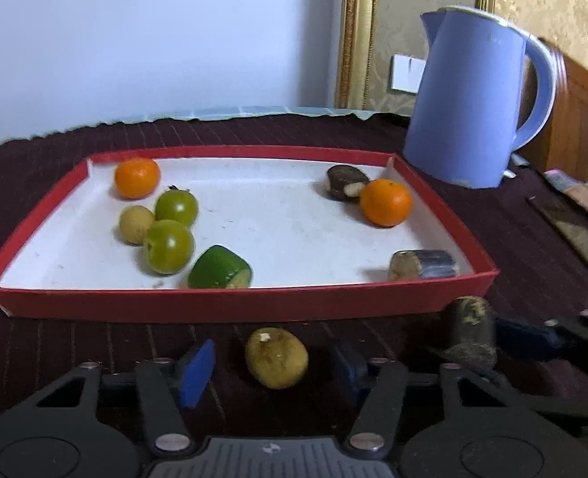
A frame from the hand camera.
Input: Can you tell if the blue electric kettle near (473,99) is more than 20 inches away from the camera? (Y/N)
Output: N
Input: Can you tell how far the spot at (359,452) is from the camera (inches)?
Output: 2 inches
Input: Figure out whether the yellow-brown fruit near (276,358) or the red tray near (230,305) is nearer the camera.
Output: the yellow-brown fruit
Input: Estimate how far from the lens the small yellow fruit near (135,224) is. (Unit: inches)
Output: 9 inches
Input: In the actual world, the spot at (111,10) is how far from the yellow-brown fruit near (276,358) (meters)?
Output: 0.92 meters
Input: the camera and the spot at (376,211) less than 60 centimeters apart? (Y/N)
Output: Y
